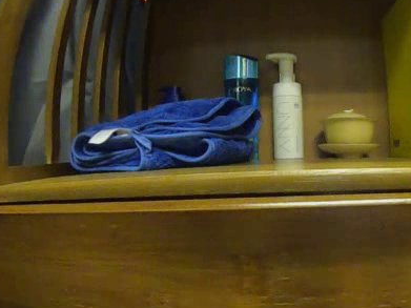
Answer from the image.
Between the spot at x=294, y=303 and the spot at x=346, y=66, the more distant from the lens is the spot at x=346, y=66.
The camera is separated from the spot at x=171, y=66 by sixty-one centimetres.
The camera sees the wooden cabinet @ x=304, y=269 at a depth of thirteen centimetres.
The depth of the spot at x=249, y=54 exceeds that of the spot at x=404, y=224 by forty-five centimetres.
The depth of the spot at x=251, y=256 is fourteen centimetres.
